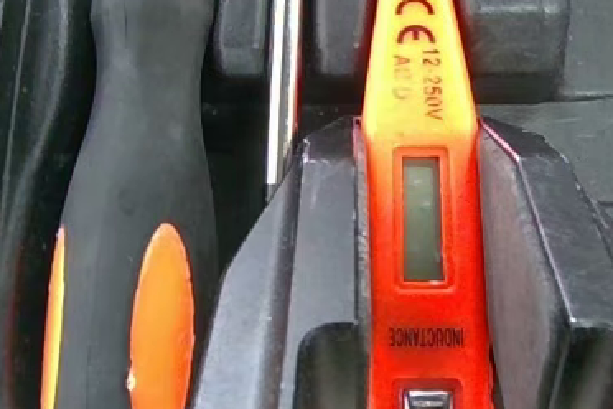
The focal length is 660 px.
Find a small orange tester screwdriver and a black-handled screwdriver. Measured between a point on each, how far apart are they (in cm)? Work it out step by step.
Small orange tester screwdriver: at (432, 368), depth ≈ 8.1 cm
Black-handled screwdriver: at (135, 264), depth ≈ 9.2 cm
Difference across the image ≈ 4.2 cm
Depth difference = 9.2 - 8.1 = 1.1 cm
Distance = √(difference across the image² + depth difference²) = √(4.2² + 1.1²) = 4.3 cm
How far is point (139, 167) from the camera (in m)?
0.10
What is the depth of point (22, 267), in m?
0.10
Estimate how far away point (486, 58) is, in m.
0.10
